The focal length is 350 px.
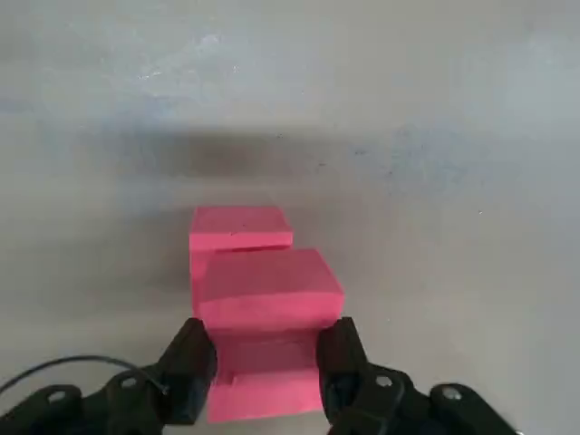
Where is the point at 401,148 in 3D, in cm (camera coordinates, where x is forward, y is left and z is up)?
(27.6, -8.5, 5.8)

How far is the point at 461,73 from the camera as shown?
269 mm

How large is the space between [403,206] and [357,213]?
4.1 cm

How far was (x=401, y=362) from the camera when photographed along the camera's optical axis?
1.116 ft

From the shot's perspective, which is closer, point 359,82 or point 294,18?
point 294,18

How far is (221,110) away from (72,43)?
0.317 ft

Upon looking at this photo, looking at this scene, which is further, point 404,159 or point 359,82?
point 404,159

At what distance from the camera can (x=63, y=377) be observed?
274 mm

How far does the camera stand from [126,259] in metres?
0.26

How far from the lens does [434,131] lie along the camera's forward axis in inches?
10.96

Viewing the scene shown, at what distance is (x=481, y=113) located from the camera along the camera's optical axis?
0.28 meters

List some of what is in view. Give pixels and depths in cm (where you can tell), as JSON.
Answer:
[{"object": "desk", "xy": [436, 164], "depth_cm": 28.7}, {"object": "red block", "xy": [263, 309]}]

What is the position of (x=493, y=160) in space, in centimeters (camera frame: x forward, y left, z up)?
(29.7, -17.1, 5.2)

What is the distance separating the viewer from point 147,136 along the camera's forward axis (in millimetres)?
237

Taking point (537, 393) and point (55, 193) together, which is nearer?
point (55, 193)

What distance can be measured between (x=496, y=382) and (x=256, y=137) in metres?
0.36

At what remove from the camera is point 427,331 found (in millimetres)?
335
